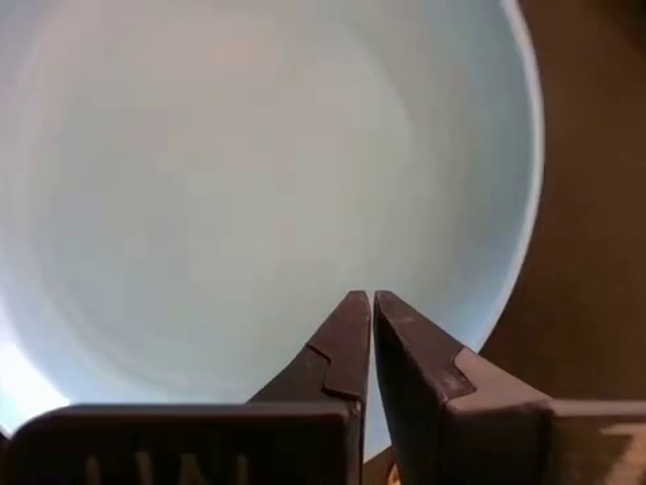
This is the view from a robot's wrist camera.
Is it pixel (141, 190) or pixel (621, 57) that's farther from the camera? Use a full sentence. -> Of pixel (141, 190) and pixel (621, 57), the more remote from the camera is pixel (141, 190).
Is it pixel (312, 363) or pixel (296, 167) that's farther from the camera? Use a full sentence. -> Of pixel (312, 363) and pixel (296, 167), the more remote from the camera is pixel (296, 167).
Is it pixel (396, 271) or pixel (85, 86) that's farther from the camera? Use a full sentence. -> Of pixel (396, 271) and pixel (85, 86), the more remote from the camera is pixel (85, 86).
